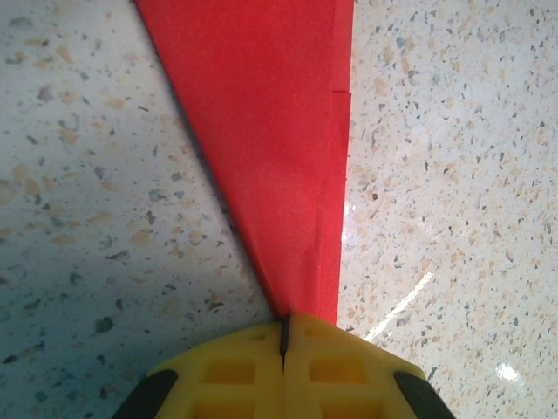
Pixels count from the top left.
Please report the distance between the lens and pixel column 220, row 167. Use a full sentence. The range from the camera to pixel column 220, row 167 is 7.8 centimetres.
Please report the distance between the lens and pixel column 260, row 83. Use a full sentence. The range from the camera to pixel column 260, row 83 is 7.9 centimetres.
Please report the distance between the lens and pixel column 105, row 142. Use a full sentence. The range from the camera to pixel column 105, row 142 is 6.9 centimetres.
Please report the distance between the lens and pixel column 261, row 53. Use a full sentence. The range from the camera to pixel column 261, row 53 is 7.8 centimetres.
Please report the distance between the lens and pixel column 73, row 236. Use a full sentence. The range from the camera to pixel column 73, row 236 is 6.9 centimetres.
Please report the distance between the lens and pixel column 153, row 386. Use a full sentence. The range from the camera to pixel column 153, row 386 is 5.8 centimetres.
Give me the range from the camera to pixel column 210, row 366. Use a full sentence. The z-distance from the camera to pixel column 210, row 366 is 6.7 centimetres.
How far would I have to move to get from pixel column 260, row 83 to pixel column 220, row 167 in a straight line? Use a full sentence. The 3D distance between pixel column 260, row 83 and pixel column 220, row 167 comes to 2.2 centimetres.
